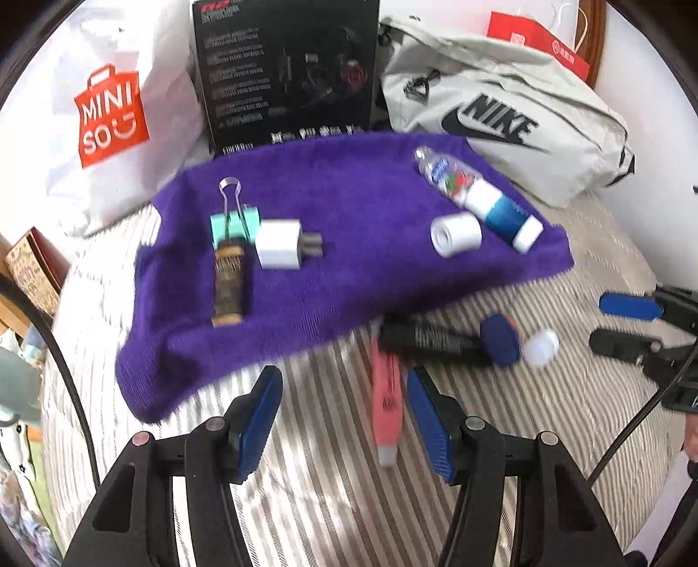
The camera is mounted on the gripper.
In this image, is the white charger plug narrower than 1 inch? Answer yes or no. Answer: no
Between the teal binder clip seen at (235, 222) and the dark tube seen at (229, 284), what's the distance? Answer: 2.3 inches
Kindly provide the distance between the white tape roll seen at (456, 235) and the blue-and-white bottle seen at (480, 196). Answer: 2.8 inches
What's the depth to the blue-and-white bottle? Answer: 8.4 inches
